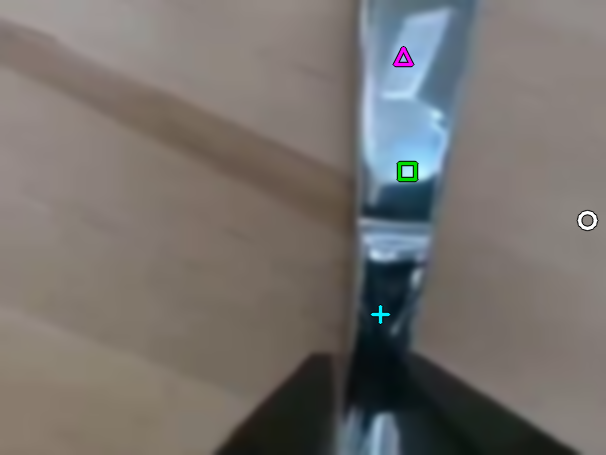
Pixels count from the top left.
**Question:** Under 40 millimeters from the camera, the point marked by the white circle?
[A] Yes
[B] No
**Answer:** B

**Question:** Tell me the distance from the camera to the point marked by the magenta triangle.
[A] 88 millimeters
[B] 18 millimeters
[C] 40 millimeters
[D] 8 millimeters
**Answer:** A

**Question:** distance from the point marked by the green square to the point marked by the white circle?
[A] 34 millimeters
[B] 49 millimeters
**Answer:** A

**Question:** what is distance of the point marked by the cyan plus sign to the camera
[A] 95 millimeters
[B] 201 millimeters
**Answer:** A

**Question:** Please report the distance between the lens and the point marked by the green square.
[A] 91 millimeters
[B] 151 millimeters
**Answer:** A

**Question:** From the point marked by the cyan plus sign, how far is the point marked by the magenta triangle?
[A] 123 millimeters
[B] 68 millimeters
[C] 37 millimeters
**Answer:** C

